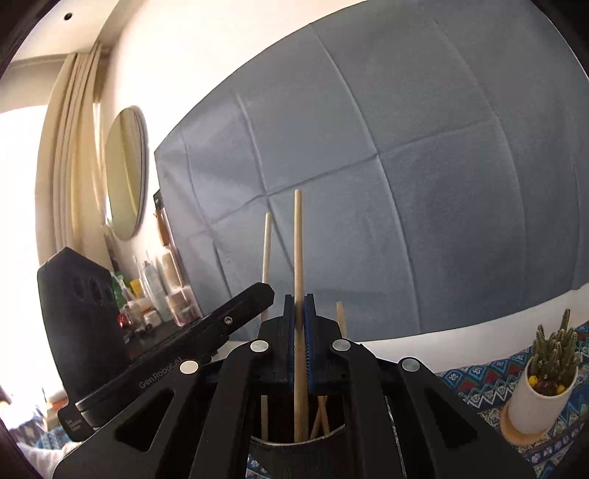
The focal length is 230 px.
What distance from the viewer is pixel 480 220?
244mm

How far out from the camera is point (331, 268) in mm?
383

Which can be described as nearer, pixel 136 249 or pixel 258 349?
pixel 258 349

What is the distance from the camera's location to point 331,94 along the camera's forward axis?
12.12 inches

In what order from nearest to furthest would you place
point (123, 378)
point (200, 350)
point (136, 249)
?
point (123, 378), point (200, 350), point (136, 249)

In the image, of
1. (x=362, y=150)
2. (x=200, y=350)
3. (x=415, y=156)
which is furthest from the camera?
(x=362, y=150)

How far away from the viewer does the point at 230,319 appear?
0.438 ft

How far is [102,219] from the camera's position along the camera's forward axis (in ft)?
3.009

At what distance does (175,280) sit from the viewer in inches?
24.46

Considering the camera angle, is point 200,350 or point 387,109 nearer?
point 200,350

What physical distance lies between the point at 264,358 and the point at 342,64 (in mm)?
408

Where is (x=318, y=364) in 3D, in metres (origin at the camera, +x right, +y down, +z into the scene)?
(0.008, 0.043, 0.073)

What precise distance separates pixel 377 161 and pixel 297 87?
0.643 ft

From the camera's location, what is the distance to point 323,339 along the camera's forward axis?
8.6cm

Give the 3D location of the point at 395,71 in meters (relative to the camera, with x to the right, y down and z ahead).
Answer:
(0.156, -0.268, 0.246)

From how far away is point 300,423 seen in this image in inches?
3.65

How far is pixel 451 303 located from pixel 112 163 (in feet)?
4.344

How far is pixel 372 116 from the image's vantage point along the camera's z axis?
0.289m

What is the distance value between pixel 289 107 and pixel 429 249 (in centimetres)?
33.0

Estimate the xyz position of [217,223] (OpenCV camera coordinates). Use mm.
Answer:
(-174, -49, 494)

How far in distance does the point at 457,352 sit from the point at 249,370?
407 mm

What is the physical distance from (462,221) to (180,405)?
1.169 ft

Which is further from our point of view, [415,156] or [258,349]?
[415,156]
